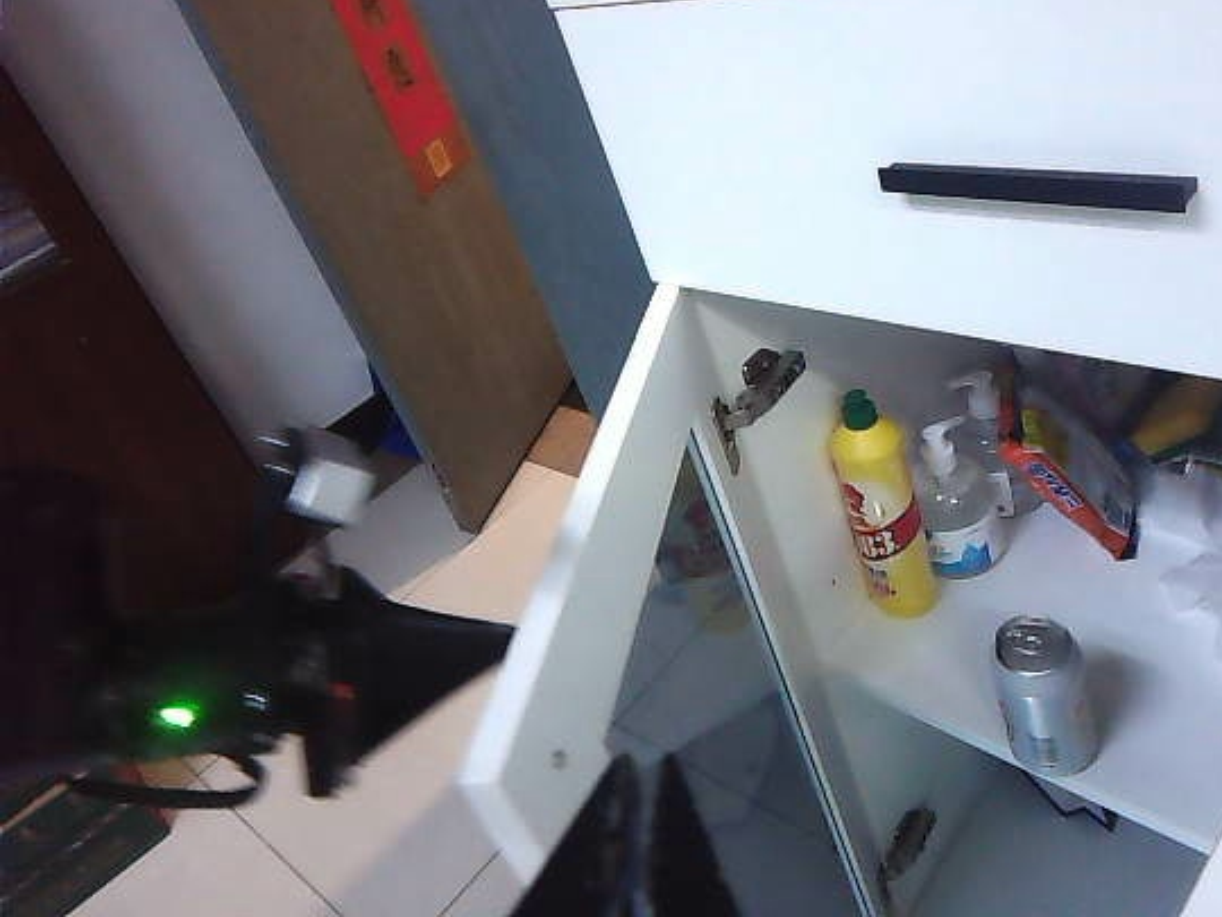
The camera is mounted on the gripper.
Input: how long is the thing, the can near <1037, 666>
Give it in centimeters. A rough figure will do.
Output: about 12 cm
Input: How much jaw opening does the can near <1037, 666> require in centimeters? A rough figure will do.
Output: about 6 cm
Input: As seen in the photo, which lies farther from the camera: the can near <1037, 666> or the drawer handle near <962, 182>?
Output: the can
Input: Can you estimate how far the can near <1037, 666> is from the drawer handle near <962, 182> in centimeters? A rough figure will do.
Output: about 39 cm
